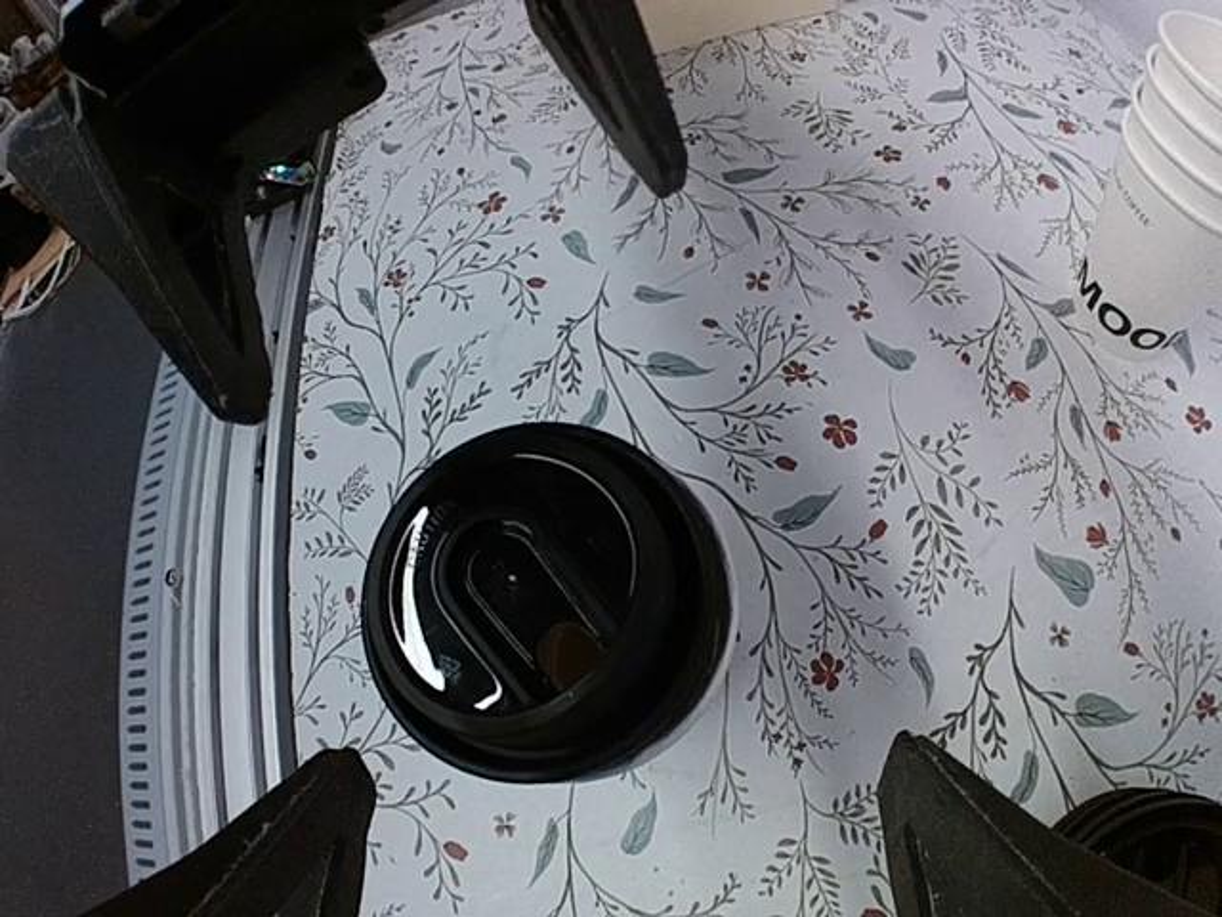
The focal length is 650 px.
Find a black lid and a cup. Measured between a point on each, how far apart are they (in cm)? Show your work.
Black lid: pixel (548, 597), depth ≈ 14.3 cm
Cup: pixel (1152, 266), depth ≈ 20.5 cm
Difference in the image plane ≈ 27.0 cm
Depth difference = 20.5 - 14.3 = 6.2 cm
Total distance = √(difference in the image plane² + depth difference²) = √(27.0² + 6.2²) = 27.7 cm
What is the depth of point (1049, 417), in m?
0.258
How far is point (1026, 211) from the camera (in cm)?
31.0
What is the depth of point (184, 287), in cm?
9.6
